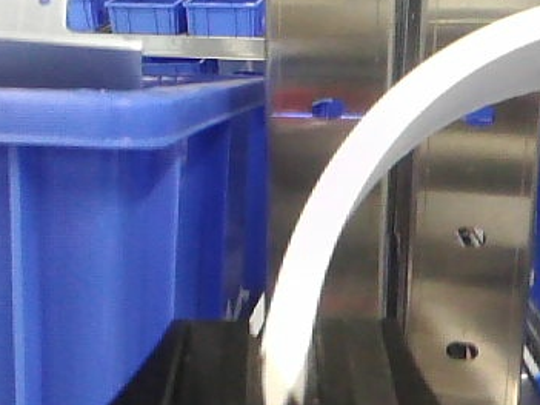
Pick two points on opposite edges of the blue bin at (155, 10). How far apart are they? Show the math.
Real size: about 18.5 cm
Endpoints: (108, 10), (183, 10)
Apparent size = 183 - 108 = 75 px
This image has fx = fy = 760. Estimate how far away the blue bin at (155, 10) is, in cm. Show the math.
Distance from the camera = focal length * real size / apparent size = 760 * 18.5 / 75 = 187.5 cm
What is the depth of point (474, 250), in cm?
30.3
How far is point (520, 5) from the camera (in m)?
0.274
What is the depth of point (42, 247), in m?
0.235
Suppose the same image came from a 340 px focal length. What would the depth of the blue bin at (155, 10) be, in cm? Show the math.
Distance from the camera = focal length * real size / apparent size = 340 * 18.5 / 75 = 83.9 cm
